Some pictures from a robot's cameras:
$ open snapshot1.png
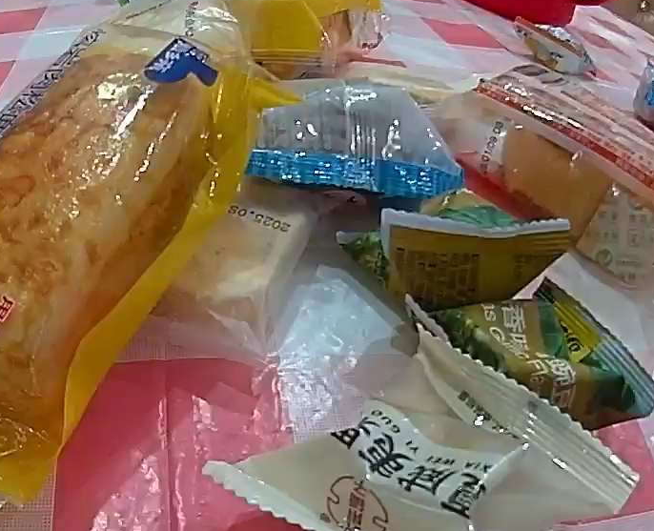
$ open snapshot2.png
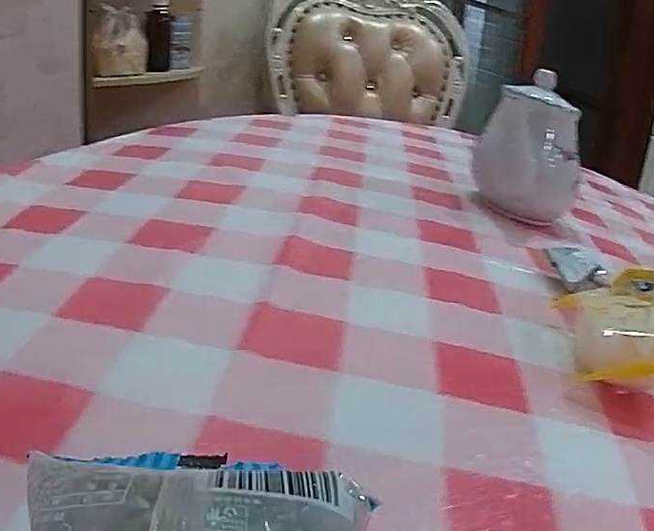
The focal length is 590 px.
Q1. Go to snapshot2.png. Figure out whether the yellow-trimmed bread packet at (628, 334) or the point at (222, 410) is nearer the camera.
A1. The point at (222, 410), it seems.

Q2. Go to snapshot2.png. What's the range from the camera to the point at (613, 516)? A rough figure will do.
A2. I'd say 9 in.

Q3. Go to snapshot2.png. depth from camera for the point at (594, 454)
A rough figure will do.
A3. Around 11 in.

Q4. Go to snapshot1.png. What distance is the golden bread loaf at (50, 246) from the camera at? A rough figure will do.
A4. Looks like 4 in.

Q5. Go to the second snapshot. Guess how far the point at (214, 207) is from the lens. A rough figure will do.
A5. Estimated at 19 in.

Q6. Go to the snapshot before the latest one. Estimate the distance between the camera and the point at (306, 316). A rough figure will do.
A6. Approximately 6 in.

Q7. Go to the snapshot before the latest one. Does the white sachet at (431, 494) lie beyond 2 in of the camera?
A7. Yes.

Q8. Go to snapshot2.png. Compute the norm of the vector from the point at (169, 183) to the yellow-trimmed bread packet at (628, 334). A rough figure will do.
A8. Estimated: 16 in.

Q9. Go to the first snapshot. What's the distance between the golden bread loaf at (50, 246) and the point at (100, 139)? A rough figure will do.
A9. 1 in or so.

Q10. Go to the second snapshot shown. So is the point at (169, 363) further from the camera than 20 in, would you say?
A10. No.

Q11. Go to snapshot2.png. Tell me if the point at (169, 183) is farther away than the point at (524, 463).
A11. Yes.

